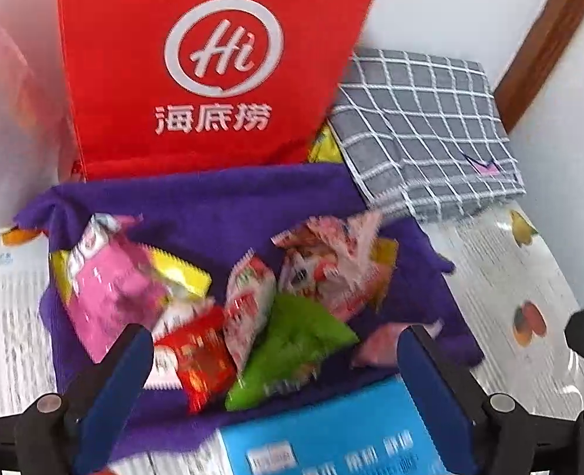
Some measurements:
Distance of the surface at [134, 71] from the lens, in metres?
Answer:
0.213
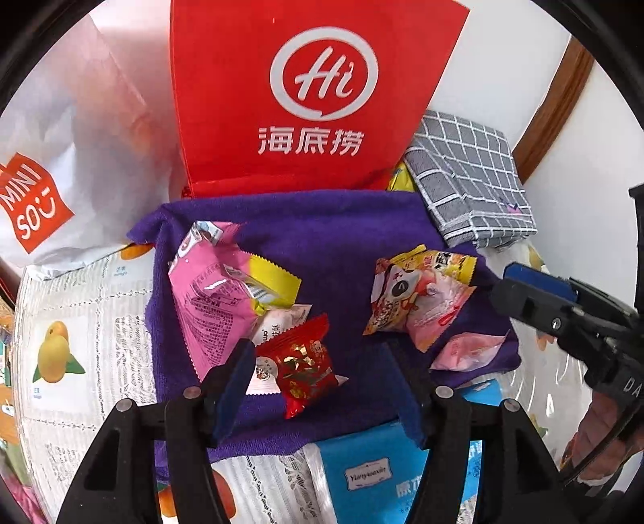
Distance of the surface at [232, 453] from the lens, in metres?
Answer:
0.117
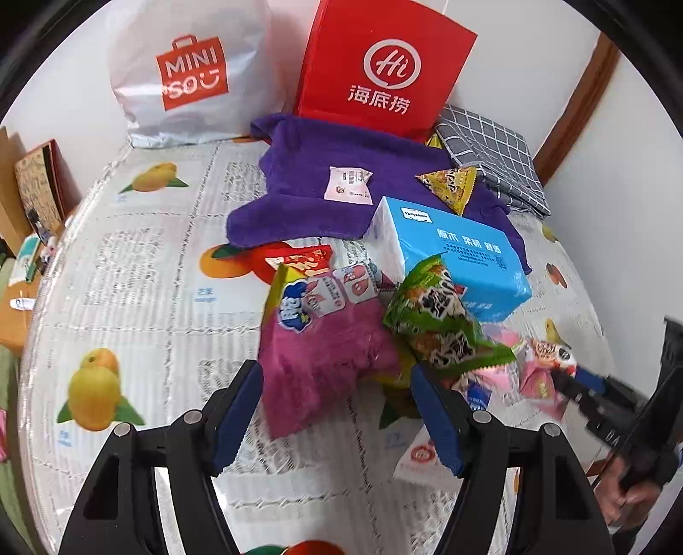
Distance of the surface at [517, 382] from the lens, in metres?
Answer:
0.206
